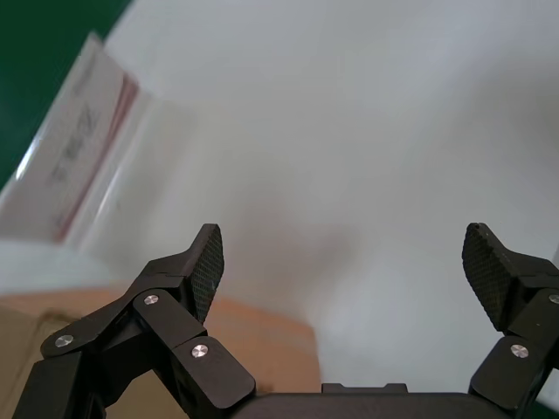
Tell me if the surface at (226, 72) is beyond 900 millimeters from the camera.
no

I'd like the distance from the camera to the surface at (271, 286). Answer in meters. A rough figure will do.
approximately 0.43 meters

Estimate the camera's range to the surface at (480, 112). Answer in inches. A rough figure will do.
approximately 18 inches

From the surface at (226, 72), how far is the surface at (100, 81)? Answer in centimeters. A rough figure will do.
approximately 14 centimeters

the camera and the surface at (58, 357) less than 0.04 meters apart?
no

